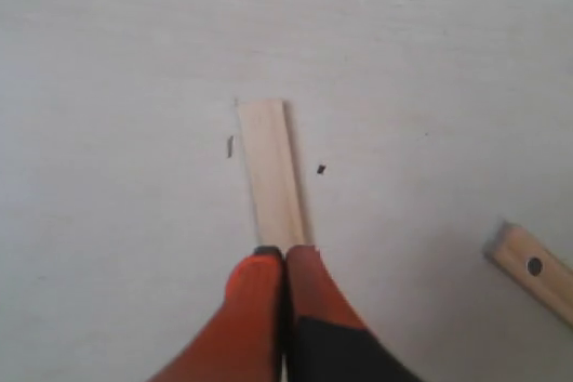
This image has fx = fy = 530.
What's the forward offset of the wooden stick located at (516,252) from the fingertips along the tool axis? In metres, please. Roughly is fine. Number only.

0.10

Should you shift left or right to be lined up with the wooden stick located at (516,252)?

right

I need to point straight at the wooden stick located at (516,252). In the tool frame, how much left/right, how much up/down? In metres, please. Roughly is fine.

0.10 right and 0.05 down

